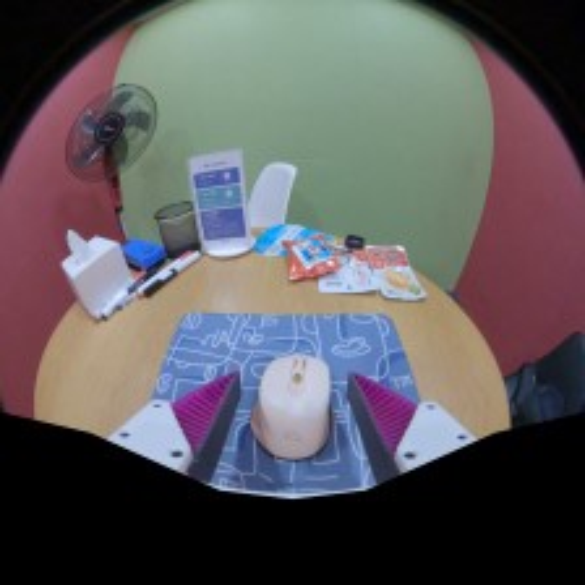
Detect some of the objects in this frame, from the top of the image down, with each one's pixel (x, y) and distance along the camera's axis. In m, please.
1. white sign stand: [218, 181]; 0.353 m
2. white chair: [267, 205]; 0.828 m
3. black mesh pen holder: [178, 231]; 0.400 m
4. blue plastic packet: [270, 244]; 0.469 m
5. blue whiteboard eraser: [142, 254]; 0.371 m
6. orange snack packet: [309, 259]; 0.381 m
7. marker pen: [181, 262]; 0.394 m
8. blue patterned mouse pad: [202, 348]; 0.261 m
9. beige computer mouse: [291, 419]; 0.164 m

